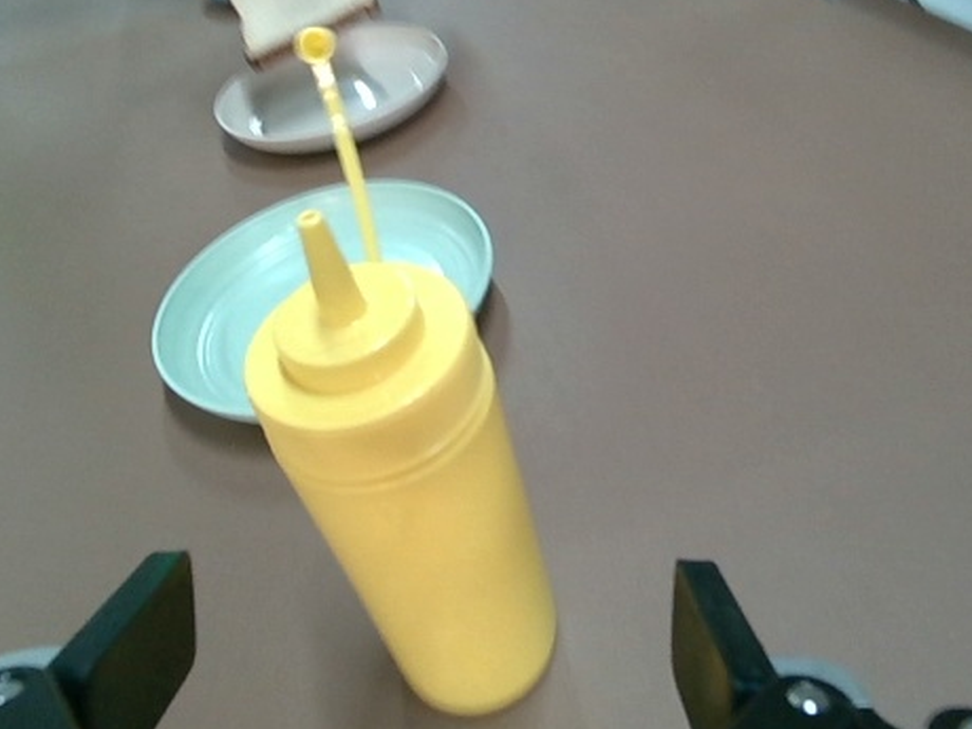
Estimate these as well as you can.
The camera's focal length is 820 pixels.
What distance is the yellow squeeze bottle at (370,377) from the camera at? Approximately 19.1 centimeters
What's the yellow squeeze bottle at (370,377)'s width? Approximately 5.7 centimeters
